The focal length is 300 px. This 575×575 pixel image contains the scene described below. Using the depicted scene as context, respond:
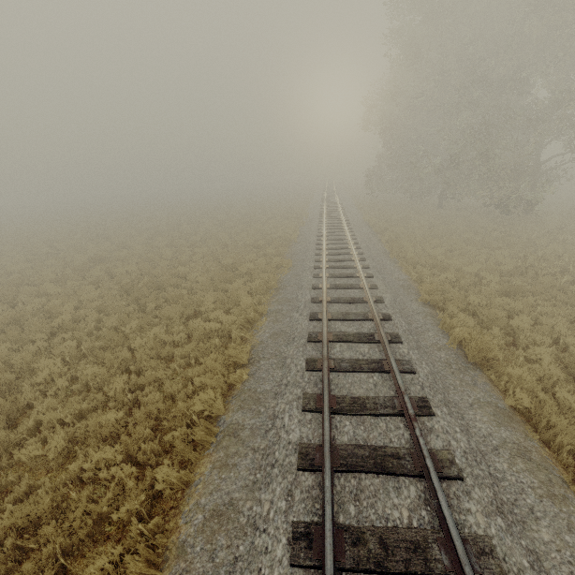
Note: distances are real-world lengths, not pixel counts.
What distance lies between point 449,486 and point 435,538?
2.77 feet

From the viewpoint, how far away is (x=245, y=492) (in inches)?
185

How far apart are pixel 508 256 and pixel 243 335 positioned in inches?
553

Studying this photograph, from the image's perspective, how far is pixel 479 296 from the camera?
11.3 m

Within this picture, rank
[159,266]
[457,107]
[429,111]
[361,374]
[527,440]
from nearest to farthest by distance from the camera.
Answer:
[527,440]
[361,374]
[159,266]
[457,107]
[429,111]

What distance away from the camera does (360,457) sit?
4901mm

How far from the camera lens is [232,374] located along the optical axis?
7.94 metres

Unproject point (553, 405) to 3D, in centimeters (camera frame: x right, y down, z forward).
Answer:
(518, 230, 582)

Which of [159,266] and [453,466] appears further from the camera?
[159,266]

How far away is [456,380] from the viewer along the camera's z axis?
6.72 meters

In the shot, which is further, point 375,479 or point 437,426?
point 437,426

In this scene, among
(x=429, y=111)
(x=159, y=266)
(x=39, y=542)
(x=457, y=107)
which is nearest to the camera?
(x=39, y=542)

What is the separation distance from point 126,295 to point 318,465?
12.2m

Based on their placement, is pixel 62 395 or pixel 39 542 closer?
pixel 39 542

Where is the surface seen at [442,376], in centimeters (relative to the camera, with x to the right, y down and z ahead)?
(355, 204, 686)

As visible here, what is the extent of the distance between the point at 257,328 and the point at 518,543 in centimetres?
723

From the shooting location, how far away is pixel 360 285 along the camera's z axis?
1154cm

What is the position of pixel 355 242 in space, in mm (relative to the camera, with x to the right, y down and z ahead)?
(4027, -2708, 17672)

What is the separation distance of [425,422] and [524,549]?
6.47ft

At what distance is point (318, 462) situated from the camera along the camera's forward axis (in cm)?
486

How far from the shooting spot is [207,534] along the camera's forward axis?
421cm

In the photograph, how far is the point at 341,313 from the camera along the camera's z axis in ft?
31.2

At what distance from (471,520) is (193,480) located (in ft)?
14.0
